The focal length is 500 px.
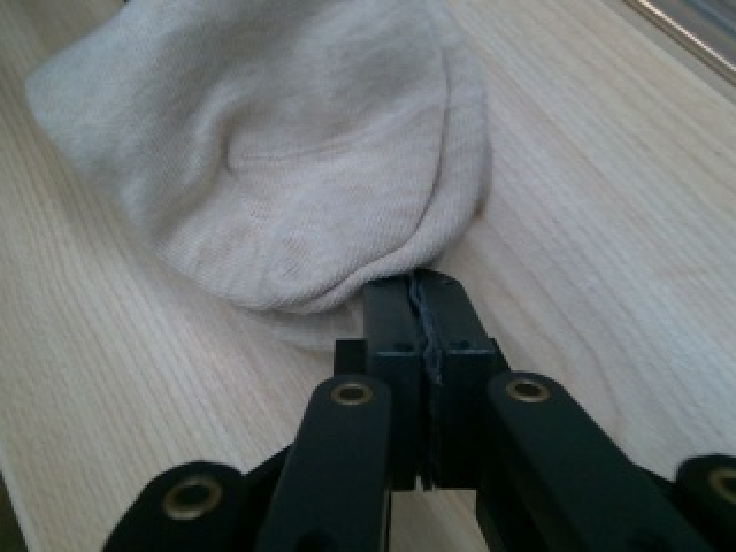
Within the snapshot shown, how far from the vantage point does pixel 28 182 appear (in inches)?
5.54

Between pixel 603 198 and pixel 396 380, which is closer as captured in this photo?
pixel 396 380

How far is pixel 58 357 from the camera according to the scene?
0.402 feet

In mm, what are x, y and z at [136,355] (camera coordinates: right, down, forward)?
(-56, 19, 120)

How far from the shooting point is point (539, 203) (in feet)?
0.395

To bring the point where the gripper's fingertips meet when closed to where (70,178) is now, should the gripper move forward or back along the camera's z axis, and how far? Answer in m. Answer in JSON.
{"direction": "forward", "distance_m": 0.027}

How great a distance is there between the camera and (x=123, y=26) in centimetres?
8.5

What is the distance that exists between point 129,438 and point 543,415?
0.095m

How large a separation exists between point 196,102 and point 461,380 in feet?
0.222

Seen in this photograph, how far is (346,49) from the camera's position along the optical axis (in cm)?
9.6

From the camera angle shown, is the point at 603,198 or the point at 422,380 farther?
the point at 603,198

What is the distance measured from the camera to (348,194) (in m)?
0.097

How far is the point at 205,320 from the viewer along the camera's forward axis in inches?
4.75

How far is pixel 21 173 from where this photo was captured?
0.142 m

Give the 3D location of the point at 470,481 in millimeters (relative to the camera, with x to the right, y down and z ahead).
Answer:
(15, 29, 71)

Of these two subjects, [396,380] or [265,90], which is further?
[265,90]

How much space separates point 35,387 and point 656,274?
149 millimetres

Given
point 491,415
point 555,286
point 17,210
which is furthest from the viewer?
point 17,210

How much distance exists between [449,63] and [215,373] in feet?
0.278

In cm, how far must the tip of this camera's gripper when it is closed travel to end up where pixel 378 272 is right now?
2.4

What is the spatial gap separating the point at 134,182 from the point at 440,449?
0.070 meters

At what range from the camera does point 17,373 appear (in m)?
0.123

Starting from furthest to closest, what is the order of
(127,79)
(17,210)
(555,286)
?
(17,210)
(555,286)
(127,79)

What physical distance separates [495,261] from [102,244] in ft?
0.332

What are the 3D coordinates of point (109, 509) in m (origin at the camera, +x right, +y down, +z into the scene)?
(-0.057, 0.052, 0.109)

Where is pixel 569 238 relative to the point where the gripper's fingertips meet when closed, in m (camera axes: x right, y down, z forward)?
(0.039, -0.015, 0.004)

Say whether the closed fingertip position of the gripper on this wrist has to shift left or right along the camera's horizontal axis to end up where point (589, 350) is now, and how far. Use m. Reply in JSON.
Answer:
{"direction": "right", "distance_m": 0.040}
